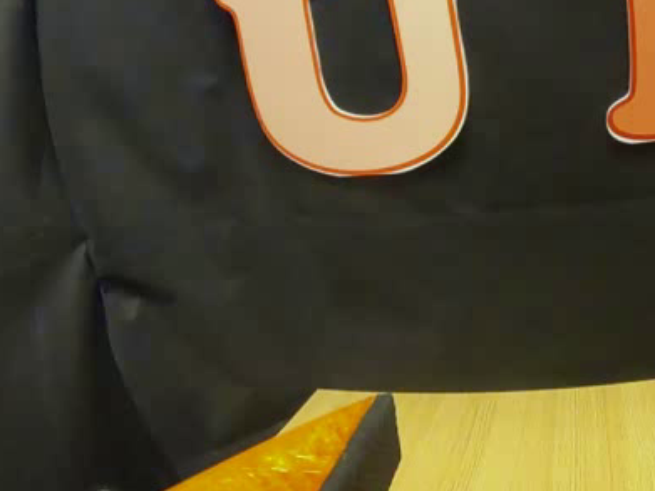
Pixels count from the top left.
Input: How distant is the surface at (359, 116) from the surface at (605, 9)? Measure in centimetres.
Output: 28.7
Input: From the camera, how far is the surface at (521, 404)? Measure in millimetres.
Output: 609
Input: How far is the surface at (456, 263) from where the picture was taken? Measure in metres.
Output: 0.585
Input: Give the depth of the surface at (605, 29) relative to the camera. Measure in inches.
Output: 16.5
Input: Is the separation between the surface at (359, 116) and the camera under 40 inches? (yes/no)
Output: yes
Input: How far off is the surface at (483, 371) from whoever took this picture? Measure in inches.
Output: 24.7
